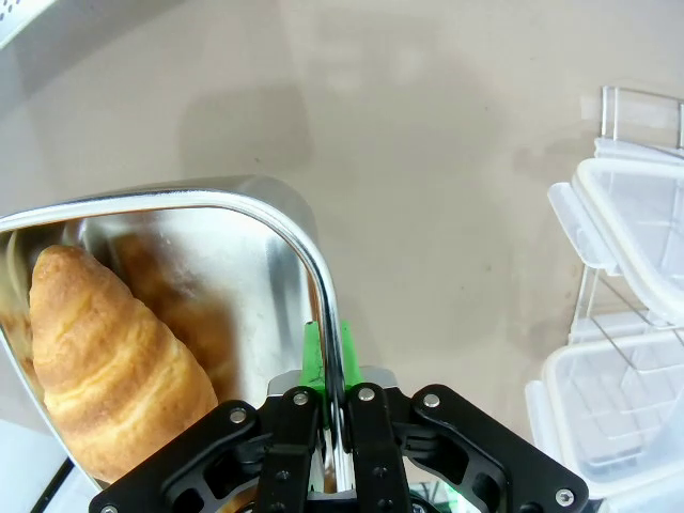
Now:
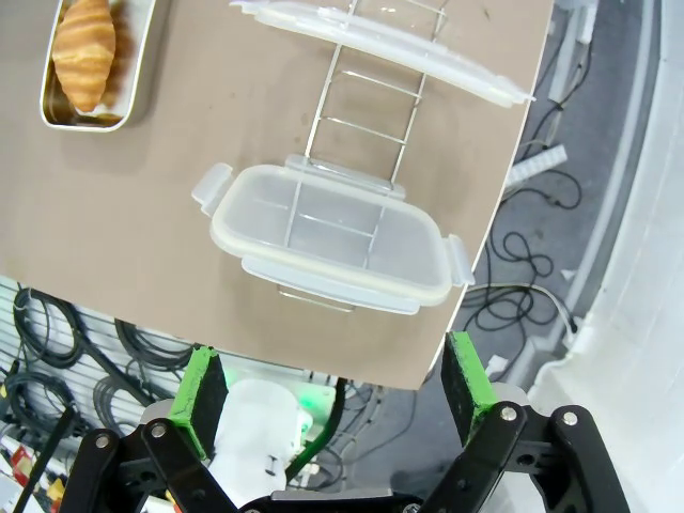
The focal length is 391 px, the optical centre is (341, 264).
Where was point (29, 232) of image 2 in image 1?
hidden
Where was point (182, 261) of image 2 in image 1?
hidden
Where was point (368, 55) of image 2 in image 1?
[627, 180]
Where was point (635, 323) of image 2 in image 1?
out of view
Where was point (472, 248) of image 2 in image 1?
out of view
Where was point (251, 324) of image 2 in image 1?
hidden
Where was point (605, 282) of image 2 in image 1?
out of view
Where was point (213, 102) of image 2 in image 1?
[465, 281]
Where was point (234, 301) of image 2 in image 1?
hidden
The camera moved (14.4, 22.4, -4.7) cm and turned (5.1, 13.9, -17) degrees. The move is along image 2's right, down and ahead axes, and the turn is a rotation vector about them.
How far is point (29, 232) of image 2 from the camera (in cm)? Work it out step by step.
Match in image 1: hidden, so can't triangulate
Estimated depth ≈ 40.4 cm
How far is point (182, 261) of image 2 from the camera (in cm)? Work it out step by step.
Match in image 1: hidden, so can't triangulate
Estimated depth ≈ 41.9 cm
